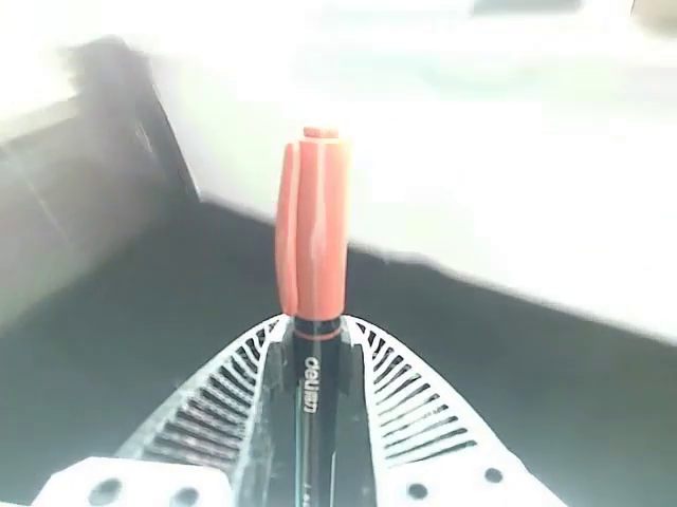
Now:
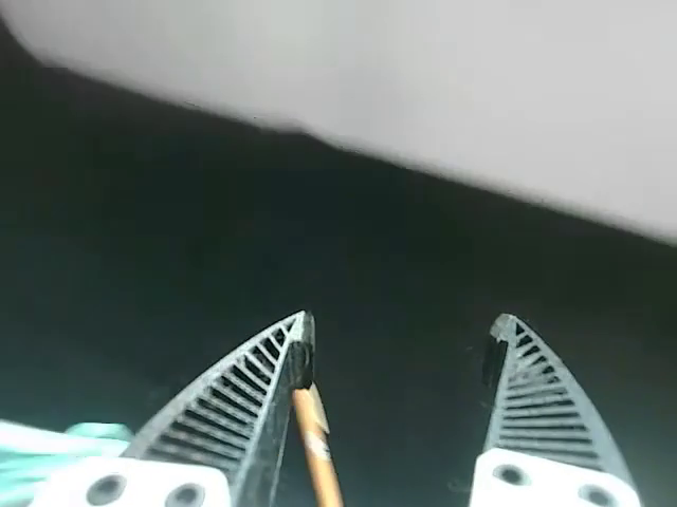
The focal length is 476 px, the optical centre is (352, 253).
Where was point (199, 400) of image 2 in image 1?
on the gripper
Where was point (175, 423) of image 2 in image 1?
on the gripper
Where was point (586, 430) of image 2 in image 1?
on the gripper
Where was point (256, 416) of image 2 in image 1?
on the gripper
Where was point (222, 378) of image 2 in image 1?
on the gripper
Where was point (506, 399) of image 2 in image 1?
on the gripper
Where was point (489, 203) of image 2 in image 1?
[605, 330]
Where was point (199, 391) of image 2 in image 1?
on the gripper
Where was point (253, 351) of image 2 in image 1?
on the gripper
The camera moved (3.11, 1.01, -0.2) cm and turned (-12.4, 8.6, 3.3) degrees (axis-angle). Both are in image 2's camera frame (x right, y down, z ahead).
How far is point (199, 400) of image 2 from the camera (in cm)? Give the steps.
Match in image 1: it moves with the camera, so can't triangulate
Depth ≈ 9.9 cm
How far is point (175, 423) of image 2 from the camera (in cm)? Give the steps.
Match in image 1: it moves with the camera, so can't triangulate
Depth ≈ 9.2 cm
